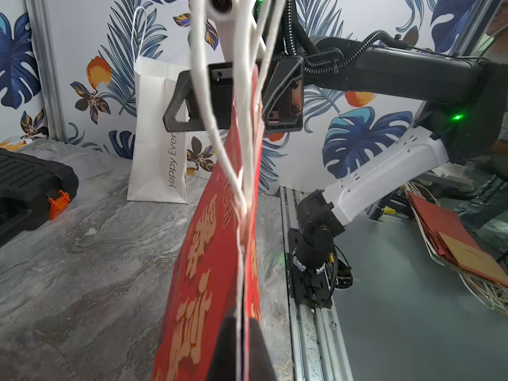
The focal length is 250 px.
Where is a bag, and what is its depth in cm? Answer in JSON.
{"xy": [158, 176], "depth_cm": 59.3}
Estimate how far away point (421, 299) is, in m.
0.53
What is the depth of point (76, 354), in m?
0.32
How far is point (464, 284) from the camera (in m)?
0.57
